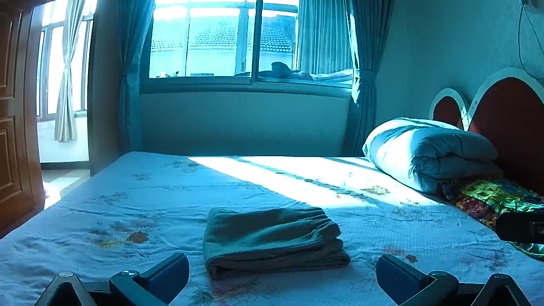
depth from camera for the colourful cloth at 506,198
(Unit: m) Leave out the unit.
0.80

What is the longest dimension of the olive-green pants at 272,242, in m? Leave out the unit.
0.29

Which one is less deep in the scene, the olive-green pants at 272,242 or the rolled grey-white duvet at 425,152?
olive-green pants

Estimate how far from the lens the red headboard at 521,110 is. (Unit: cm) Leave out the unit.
96

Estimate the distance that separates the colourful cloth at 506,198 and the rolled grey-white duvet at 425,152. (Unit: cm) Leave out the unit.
38

